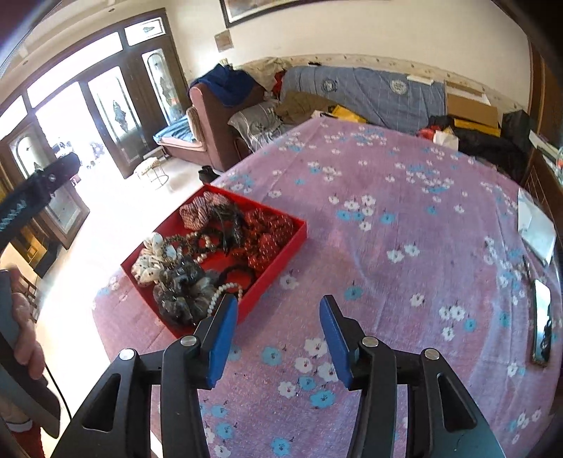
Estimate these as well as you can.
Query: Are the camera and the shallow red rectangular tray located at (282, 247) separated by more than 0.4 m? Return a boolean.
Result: false
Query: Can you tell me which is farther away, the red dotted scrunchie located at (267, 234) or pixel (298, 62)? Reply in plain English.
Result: As for the red dotted scrunchie located at (267, 234) and pixel (298, 62), the farther away is pixel (298, 62).
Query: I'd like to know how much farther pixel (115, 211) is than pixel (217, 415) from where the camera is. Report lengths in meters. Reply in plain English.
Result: The extra depth of pixel (115, 211) over pixel (217, 415) is 1.91 m.
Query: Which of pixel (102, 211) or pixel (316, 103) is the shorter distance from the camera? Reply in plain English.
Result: Comparing how far pixel (102, 211) and pixel (316, 103) are from the camera, the nearer is pixel (316, 103).
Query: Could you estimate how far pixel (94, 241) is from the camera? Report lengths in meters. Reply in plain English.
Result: Pixel (94, 241) is at a depth of 1.81 m.
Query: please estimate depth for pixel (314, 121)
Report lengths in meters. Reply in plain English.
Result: Pixel (314, 121) has a depth from the camera of 0.65 m.
